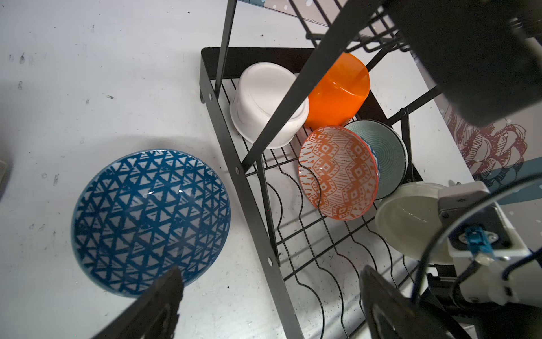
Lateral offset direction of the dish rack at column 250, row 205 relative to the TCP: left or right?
Left.
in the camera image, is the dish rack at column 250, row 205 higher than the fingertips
Yes.
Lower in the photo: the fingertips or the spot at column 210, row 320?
The spot at column 210, row 320.
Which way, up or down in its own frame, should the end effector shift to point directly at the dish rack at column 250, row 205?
Down.
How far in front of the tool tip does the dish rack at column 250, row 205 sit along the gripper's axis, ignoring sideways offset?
0.118 meters.
